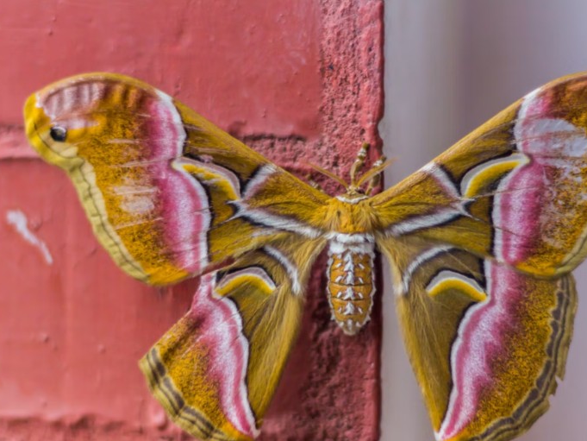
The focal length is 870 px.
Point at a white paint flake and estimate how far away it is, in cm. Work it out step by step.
Location: (27, 234)
Edge pixels: (9, 211), (53, 263)
Apparent size = sqrt((53 - 9)^2 + (263 - 211)^2) = 68 px
Physical size ≈ 1.5 cm
Depth = focal length * physical size / apparent size = 870 * 1.5 / 68 = 19.2 cm
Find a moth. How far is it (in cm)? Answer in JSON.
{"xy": [425, 230], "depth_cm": 17.6}
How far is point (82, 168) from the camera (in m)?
0.166
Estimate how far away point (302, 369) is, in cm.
18.1
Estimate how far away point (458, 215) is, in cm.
17.4
